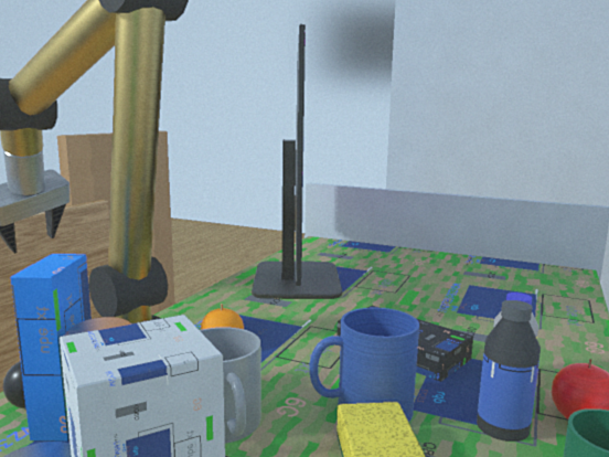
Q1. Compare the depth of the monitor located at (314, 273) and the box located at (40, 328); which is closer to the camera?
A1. The box

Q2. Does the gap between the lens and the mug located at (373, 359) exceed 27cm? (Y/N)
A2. Y

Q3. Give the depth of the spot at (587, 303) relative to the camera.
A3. 98.9cm

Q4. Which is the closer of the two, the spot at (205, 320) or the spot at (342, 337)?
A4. The spot at (342, 337)

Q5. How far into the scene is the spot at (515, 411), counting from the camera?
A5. 55.8cm

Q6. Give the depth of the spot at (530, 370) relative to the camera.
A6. 55.0cm

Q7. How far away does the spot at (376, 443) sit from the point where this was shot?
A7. 50.0cm

